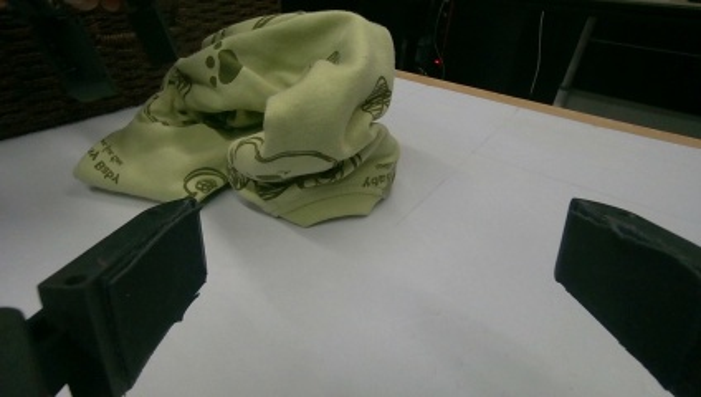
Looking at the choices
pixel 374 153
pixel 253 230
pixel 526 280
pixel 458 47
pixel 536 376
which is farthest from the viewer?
pixel 458 47

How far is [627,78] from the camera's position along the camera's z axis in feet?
4.38

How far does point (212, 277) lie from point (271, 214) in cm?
5.7

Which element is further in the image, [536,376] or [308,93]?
[308,93]

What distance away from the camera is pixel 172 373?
0.15 meters

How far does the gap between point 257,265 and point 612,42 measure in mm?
1632

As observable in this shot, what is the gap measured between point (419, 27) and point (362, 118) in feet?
6.13

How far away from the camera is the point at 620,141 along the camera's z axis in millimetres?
349

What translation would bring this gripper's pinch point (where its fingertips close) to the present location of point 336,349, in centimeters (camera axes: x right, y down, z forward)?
(-1.5, 5.9, 4.2)

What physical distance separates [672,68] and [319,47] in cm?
157.0

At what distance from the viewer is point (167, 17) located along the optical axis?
14.90 inches

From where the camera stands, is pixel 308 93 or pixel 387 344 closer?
pixel 387 344

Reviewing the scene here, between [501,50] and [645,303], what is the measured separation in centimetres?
176.3

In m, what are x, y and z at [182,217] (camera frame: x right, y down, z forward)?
(-0.035, 0.004, 0.075)

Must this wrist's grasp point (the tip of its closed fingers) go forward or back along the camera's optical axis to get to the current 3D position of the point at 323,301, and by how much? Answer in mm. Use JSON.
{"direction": "forward", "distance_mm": 63}

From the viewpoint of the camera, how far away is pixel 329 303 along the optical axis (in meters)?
0.17

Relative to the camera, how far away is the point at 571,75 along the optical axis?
4.692ft

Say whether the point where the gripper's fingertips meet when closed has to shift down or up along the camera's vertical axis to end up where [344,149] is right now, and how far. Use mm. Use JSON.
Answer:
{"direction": "up", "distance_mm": 35}

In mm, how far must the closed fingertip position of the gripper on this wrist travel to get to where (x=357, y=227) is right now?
111

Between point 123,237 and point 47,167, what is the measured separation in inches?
11.33

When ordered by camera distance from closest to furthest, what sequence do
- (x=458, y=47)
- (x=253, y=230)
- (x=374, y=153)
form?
(x=253, y=230)
(x=374, y=153)
(x=458, y=47)

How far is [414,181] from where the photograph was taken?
0.28 m

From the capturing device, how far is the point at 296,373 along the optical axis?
0.478 feet

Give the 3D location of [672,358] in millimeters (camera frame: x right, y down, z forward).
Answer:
(60, 30, 67)

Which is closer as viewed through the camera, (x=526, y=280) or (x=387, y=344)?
(x=387, y=344)

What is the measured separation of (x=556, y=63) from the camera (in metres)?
1.46

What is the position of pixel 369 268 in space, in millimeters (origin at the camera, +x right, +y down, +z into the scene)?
(11, 38, 195)
